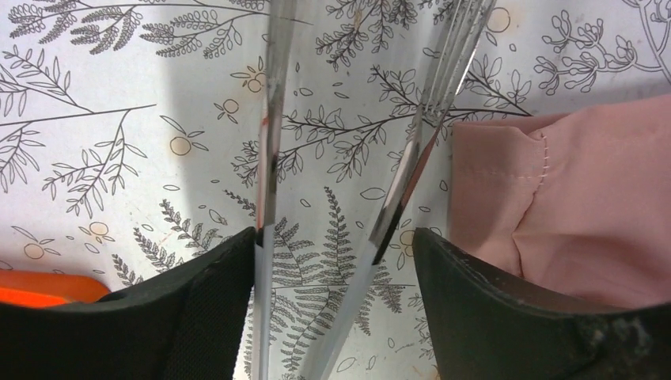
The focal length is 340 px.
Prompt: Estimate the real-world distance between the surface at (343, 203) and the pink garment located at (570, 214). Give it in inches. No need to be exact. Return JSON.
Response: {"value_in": 4}

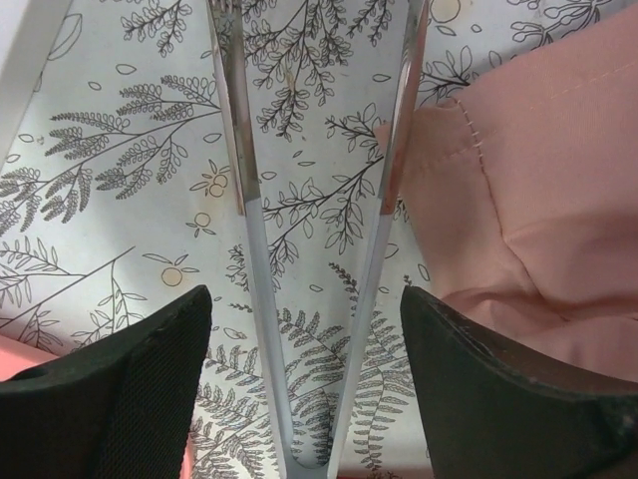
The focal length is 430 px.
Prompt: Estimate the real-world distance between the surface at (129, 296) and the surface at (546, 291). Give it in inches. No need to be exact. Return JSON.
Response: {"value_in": 6}

